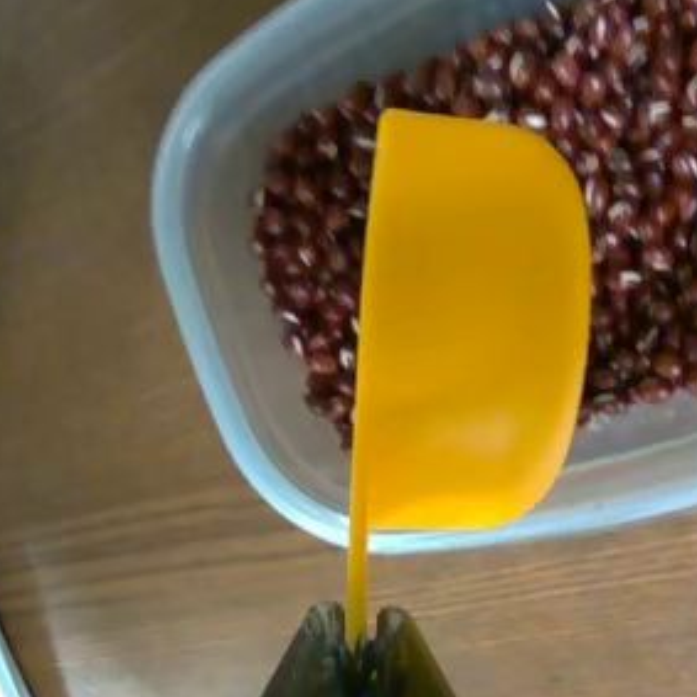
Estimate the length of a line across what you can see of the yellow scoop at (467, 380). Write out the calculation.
Actual size ~ 2.9 cm
Edges: (359, 374), (580, 387)
Size in pixels = sqrt((580 - 359)**2 + (387 - 374)**2) = 221 px
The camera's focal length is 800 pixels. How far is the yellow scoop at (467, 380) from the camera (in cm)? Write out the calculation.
Distance from the camera = focal length * actual size / size in pixels = 800 * 2.9 / 221 = 10.5 cm
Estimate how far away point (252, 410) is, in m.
0.187
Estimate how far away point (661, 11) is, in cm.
16.8
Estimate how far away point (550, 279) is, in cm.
10.4
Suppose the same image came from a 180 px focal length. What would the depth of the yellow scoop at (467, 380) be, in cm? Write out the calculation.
Distance from the camera = focal length * actual size / size in pixels = 180 * 2.9 / 221 = 2.4 cm
